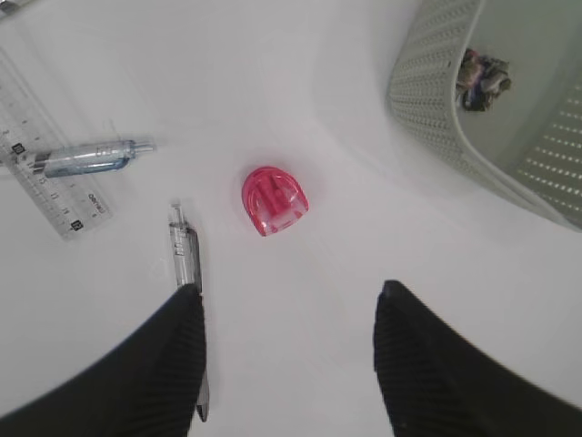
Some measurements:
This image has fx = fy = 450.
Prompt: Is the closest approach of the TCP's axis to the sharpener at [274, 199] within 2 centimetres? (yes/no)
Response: no

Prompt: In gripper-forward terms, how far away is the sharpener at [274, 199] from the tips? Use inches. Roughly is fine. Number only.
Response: 6

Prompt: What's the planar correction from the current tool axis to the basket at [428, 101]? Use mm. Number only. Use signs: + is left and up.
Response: -74, 25

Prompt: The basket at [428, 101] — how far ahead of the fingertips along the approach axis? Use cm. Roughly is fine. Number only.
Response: 13

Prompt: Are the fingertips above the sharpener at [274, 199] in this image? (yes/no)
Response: no

